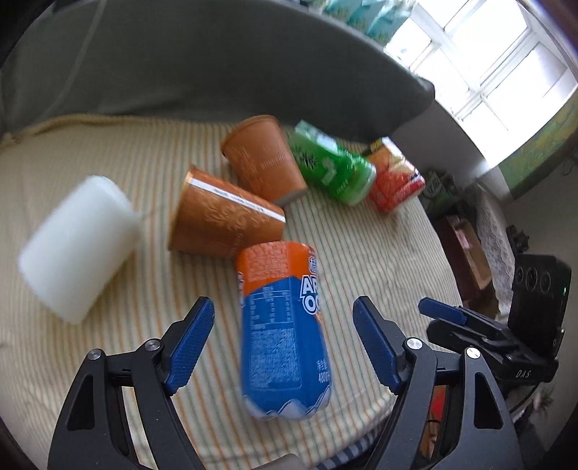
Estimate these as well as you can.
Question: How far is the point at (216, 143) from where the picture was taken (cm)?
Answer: approx. 26.0 centimeters

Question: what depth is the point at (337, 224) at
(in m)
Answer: approx. 0.280 meters

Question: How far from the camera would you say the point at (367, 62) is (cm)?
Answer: approx. 26.9 centimeters

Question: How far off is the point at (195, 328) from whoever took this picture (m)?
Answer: approx. 0.091 meters

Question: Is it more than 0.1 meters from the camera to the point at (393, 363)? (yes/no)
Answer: no

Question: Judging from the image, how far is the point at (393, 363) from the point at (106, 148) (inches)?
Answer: approx. 13.1 inches

